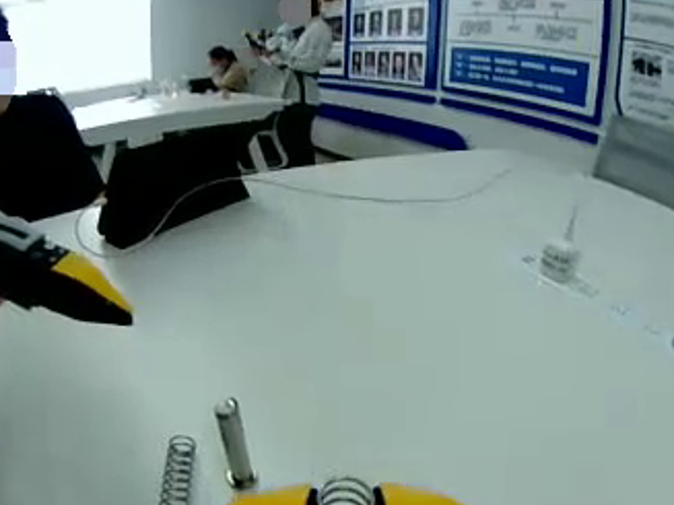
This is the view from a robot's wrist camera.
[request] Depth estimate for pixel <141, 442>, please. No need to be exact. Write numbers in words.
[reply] Nine inches
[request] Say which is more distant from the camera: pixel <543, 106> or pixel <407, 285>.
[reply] Pixel <543, 106>
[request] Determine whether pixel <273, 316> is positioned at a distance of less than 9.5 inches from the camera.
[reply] Nope
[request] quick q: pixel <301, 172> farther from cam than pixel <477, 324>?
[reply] Yep
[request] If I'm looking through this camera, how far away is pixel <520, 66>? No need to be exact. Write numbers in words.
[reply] Eighty-five inches
